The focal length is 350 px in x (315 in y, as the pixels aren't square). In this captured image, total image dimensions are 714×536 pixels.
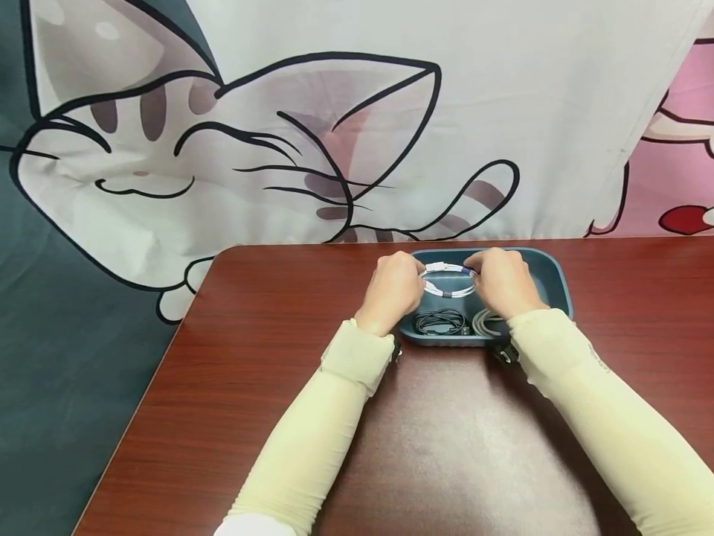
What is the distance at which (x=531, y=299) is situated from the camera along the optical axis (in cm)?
35.2

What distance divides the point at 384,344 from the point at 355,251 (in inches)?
13.22

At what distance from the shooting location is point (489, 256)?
0.395 metres

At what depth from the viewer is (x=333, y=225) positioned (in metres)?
0.621

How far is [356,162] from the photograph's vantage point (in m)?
0.482

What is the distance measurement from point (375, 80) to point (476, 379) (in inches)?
17.02

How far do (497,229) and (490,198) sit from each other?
8.2 centimetres

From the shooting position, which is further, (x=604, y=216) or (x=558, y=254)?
(x=558, y=254)

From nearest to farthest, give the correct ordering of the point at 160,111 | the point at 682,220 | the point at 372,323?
the point at 372,323 → the point at 160,111 → the point at 682,220

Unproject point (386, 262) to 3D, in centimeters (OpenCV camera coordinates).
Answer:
(3.6, -0.8, 42.1)

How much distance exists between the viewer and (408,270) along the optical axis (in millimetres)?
412

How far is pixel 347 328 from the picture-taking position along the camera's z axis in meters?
0.374

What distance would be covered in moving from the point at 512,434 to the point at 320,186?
1.508ft

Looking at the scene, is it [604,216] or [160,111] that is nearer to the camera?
[160,111]

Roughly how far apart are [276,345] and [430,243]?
1.068 ft

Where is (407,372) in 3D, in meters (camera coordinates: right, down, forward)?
(0.072, 0.164, 0.487)

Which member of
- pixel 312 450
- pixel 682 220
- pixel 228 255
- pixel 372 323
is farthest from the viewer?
pixel 228 255

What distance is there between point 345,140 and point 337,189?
93 mm

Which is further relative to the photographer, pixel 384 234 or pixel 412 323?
pixel 384 234

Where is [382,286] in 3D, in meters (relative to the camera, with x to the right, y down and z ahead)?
(0.030, 0.023, 0.401)

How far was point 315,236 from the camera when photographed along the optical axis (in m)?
0.658

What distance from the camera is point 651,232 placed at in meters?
0.523

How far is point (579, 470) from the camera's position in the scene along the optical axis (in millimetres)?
370
